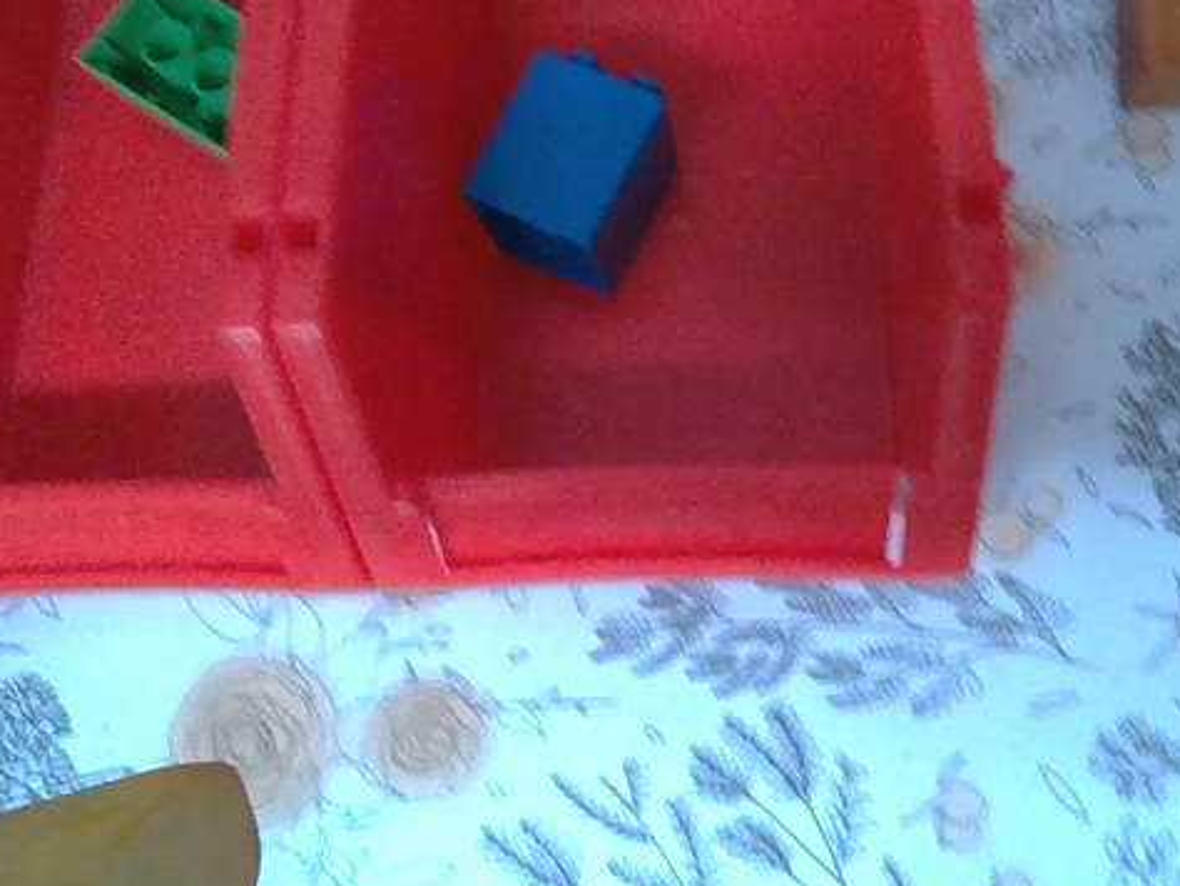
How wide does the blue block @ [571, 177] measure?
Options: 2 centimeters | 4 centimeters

4 centimeters

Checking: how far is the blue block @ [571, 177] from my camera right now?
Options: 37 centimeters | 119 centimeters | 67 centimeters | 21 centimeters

21 centimeters

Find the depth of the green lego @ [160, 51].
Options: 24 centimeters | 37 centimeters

24 centimeters

